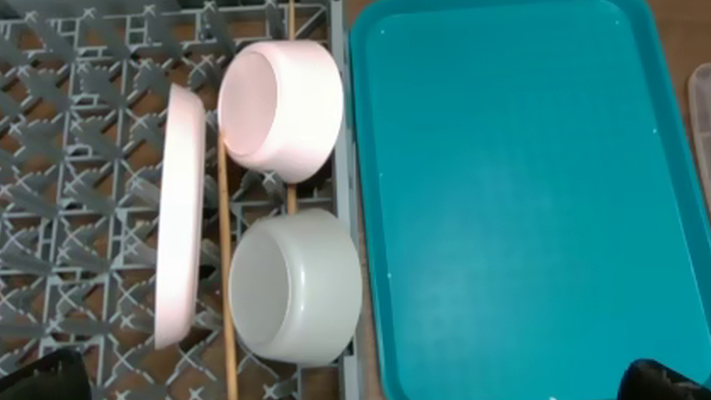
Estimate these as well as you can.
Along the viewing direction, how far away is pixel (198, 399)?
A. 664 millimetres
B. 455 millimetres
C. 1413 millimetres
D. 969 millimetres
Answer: B.
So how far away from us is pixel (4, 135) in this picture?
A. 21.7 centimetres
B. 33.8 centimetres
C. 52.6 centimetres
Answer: C.
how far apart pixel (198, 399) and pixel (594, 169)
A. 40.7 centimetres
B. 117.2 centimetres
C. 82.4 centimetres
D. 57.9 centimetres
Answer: A.
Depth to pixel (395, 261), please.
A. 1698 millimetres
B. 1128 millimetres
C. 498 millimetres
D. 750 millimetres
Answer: C.
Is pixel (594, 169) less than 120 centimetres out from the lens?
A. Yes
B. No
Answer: A.
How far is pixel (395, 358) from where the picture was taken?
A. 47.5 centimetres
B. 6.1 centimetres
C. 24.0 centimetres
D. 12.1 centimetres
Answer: A.
